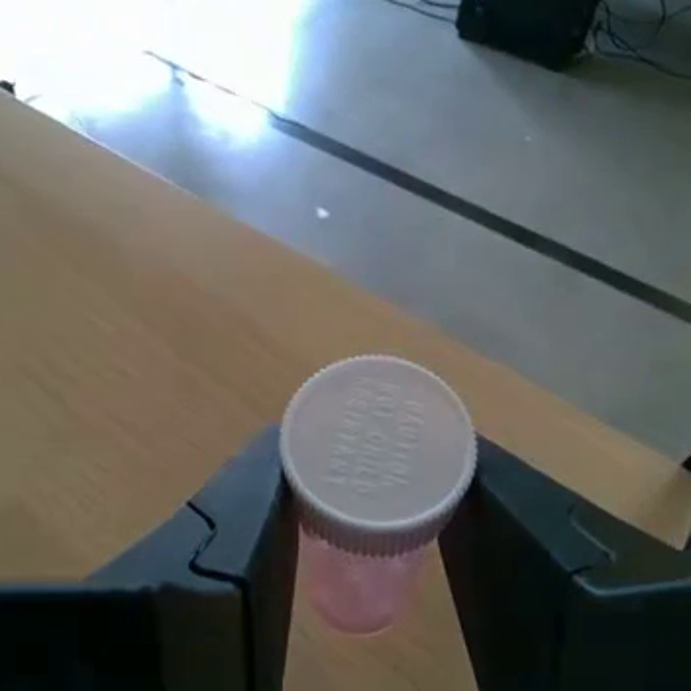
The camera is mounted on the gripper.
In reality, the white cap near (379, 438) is 2.5 centimeters wide.
